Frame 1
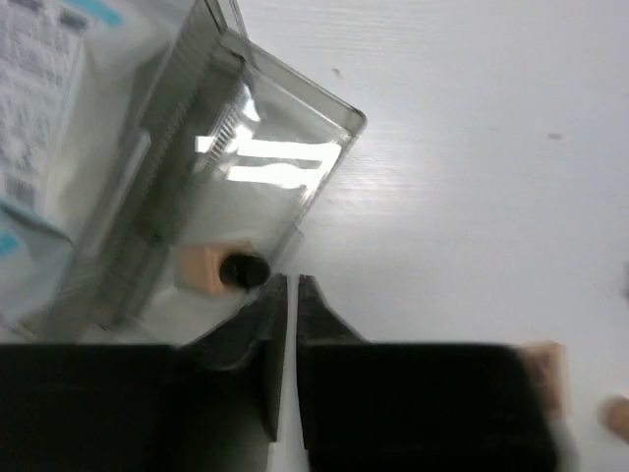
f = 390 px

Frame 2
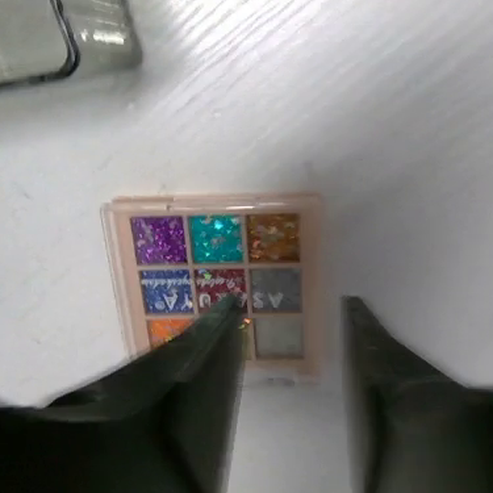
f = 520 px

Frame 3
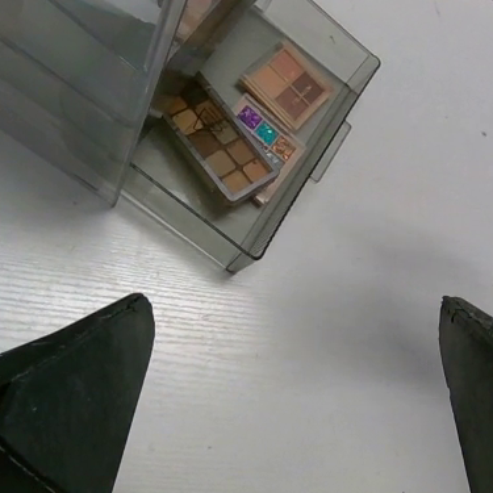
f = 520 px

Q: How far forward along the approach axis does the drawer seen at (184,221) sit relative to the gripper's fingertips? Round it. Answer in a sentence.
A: The forward distance from the fingertips along the tool axis to the drawer seen at (184,221) is 17 cm.
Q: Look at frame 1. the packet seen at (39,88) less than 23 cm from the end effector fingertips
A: yes
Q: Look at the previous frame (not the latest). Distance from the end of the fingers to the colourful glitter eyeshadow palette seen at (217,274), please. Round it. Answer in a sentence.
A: Distance from the claw tips to the colourful glitter eyeshadow palette seen at (217,274) is estimated at 4 cm.
